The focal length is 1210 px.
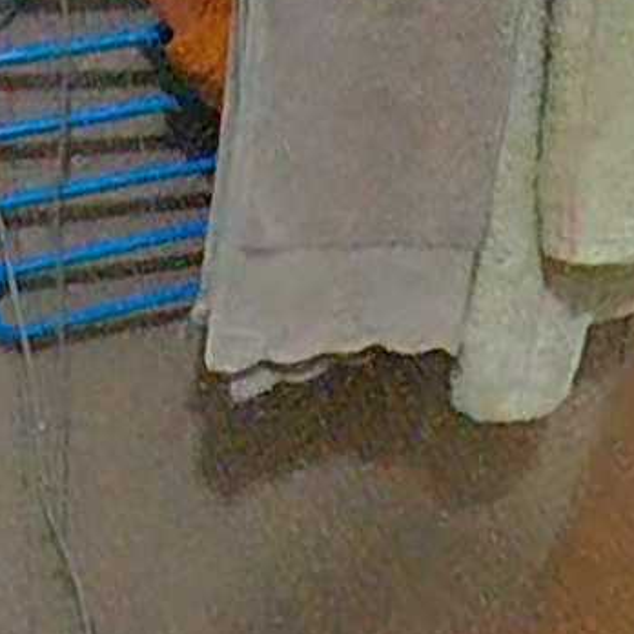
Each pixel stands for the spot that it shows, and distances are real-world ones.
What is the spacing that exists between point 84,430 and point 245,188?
0.770 ft

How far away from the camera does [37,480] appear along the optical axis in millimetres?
753

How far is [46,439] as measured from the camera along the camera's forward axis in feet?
2.44

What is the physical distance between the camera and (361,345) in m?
0.68

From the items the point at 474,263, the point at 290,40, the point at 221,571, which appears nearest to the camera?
the point at 290,40

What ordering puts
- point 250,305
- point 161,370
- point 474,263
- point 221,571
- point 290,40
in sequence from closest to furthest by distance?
point 290,40, point 250,305, point 474,263, point 161,370, point 221,571

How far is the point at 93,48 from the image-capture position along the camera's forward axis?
63.1cm

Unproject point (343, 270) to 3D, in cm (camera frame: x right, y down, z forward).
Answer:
(1.4, -2.5, 65.6)

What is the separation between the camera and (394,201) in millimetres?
656

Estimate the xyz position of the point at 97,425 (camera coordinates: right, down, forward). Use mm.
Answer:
(-138, 68, 760)

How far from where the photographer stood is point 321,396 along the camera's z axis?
0.69 meters

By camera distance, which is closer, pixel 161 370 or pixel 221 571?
pixel 161 370

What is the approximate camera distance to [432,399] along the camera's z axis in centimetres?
73.3

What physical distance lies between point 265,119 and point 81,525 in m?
0.33

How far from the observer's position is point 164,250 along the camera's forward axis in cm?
74.4

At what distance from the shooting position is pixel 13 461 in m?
0.74

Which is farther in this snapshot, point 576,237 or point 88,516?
point 88,516

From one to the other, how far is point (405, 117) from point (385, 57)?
0.129 feet

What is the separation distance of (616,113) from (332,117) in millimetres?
174

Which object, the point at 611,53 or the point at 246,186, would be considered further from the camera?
the point at 611,53

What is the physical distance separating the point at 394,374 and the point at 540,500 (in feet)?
0.95

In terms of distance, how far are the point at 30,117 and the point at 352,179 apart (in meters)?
0.18

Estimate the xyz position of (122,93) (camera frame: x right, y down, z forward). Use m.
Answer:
(-0.109, -0.125, 0.664)
